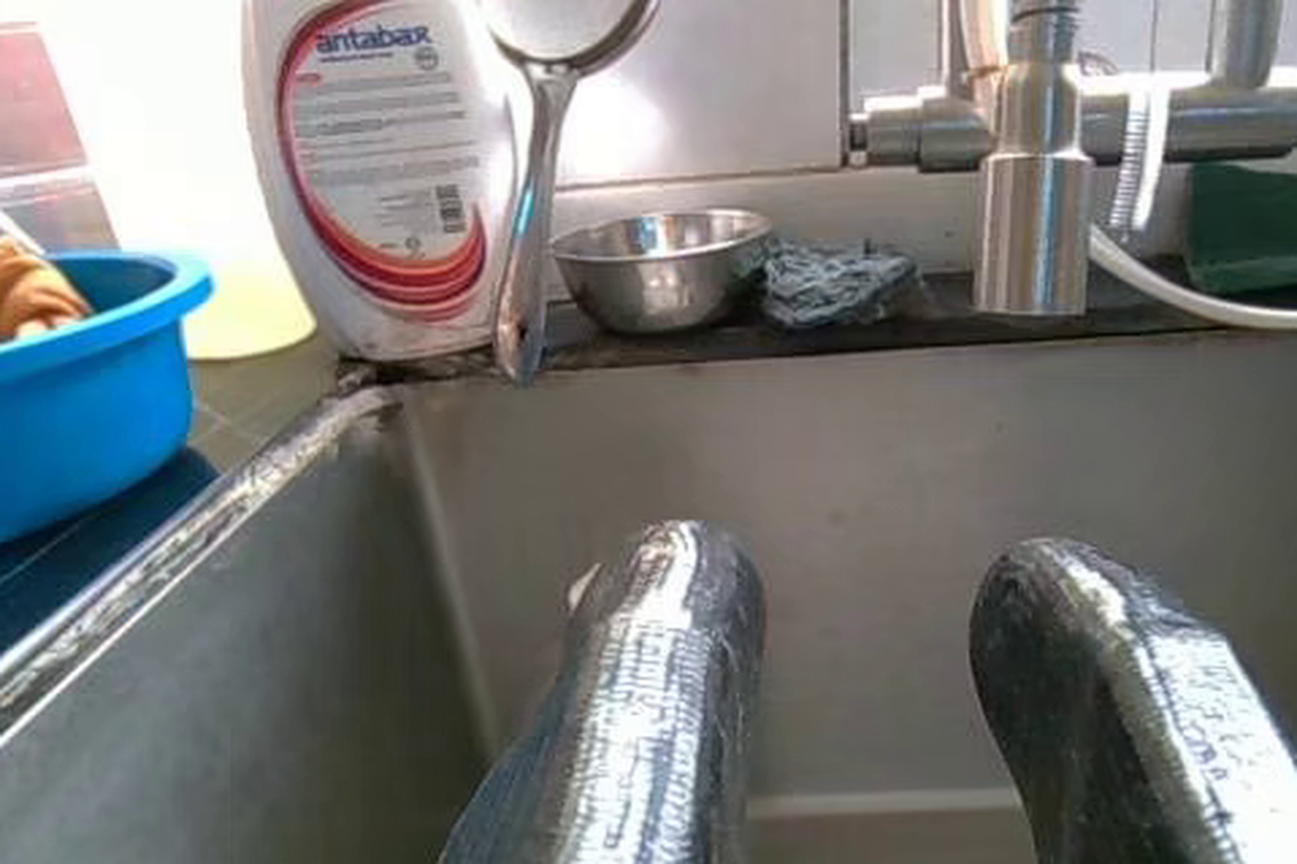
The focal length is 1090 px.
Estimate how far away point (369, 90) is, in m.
0.373
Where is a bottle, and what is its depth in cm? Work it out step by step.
Location: (375, 112)
Opposite edges: (253, 133), (501, 94)
Size in the image = sqrt((501 - 253)**2 + (133 - 94)**2) = 251 px
Real size ~ 8.7 cm
Depth = focal length * real size / size in the image = 1090 * 8.7 / 251 = 37.8 cm
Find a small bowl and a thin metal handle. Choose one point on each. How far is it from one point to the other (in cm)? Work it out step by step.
Small bowl: at (651, 274), depth ~ 40.2 cm
Thin metal handle: at (518, 315), depth ~ 40.8 cm
Gap in the image plane ~ 5.3 cm
Depth gap = 40.8 - 40.2 = 0.6 cm
Distance = sqrt(gap in the image plane**2 + depth gap**2) = sqrt(5.3**2 + 0.6**2) = 5.3 cm
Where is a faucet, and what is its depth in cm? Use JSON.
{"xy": [1038, 125], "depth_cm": 22.2}
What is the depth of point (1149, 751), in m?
0.065
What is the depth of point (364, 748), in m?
0.375
